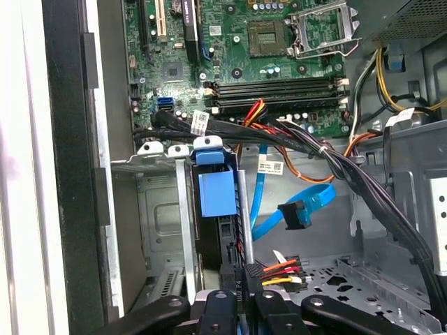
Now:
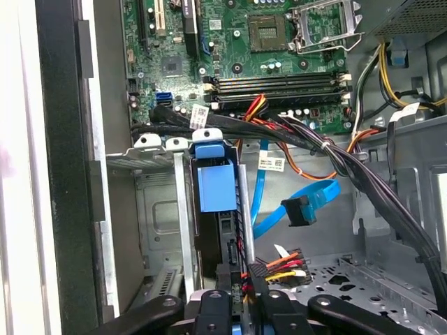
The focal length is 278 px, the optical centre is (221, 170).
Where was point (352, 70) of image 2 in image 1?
[350, 75]
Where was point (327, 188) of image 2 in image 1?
[322, 192]
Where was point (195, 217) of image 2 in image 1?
[195, 221]
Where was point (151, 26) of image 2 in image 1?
[153, 32]
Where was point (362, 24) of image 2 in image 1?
[360, 30]
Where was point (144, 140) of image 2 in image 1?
[147, 147]
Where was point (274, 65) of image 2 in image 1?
[273, 70]
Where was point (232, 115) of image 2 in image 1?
[232, 119]
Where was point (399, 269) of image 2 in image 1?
[396, 270]
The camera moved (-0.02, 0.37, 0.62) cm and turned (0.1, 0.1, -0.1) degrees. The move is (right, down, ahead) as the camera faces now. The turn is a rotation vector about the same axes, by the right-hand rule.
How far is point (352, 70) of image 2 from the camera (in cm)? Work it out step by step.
Same point in image 1: (350, 75)
Lens distortion: small
With the camera's turn undone = (350, 75) rotated by (-0.1, -0.1, 0.1) degrees = (349, 76)
Parallax in y = 76 - 70 = 6 px, too small to triangulate
Depth by eye ~ 32.2 cm
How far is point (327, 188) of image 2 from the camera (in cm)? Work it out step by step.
Same point in image 1: (322, 192)
Lens distortion: small
With the camera's turn undone = (322, 192) rotated by (-0.1, -0.1, 0.1) degrees = (321, 193)
Parallax in x = 321 - 327 = -6 px, too small to triangulate
Depth by eye ~ 18.8 cm
